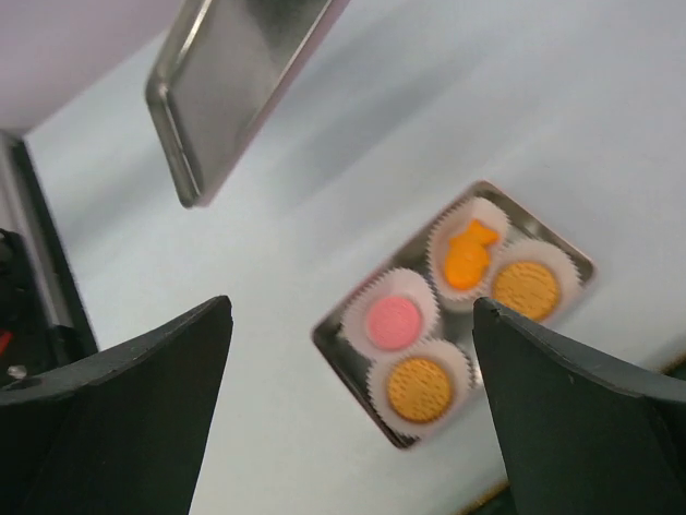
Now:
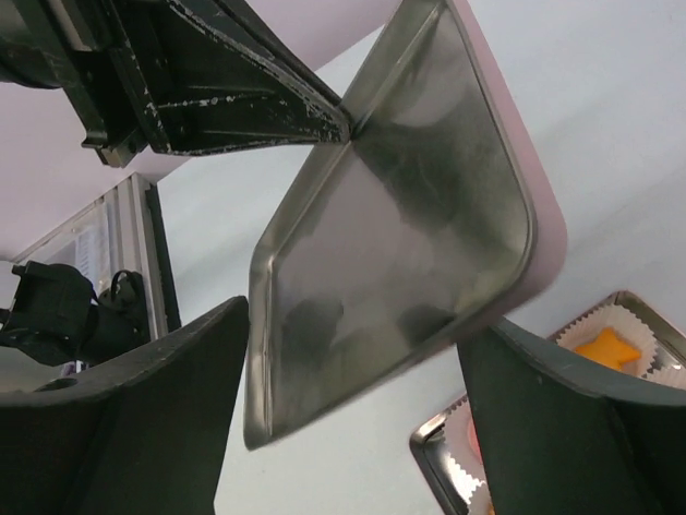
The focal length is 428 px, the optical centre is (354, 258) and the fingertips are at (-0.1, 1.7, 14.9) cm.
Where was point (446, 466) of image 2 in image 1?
[347, 355]
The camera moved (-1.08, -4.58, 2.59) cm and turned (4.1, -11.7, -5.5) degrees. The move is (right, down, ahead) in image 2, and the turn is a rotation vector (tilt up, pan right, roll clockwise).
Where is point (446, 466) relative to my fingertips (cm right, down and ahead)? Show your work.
Match in image 1: (347, 355)
Lens distortion: small
With the camera's turn undone = (347, 355) rotated by (-4.1, 11.7, 5.5) degrees = (425, 393)
Disparity in y = 393 - 466 = -73 px
Pixels from centre = 393 - 258 = 135 px
Depth = (focal length × move down - pixels from centre × move ahead) / disparity = (428 × (-4.58) - 135 × 2.59) / (-73) = (-1960.24 - 349.65) / (-73) = -2309.89 / (-73) = 31.6 cm
Right of the camera ≈ 6.9 cm
Down from the camera ≈ 15.5 cm
Offset = (right, down, depth) - fingertips = (6.9, 15.5, 31.6) - (-0.1, 1.7, 14.9) = (7.0, 13.8, 16.7) cm
Between the fingers? no
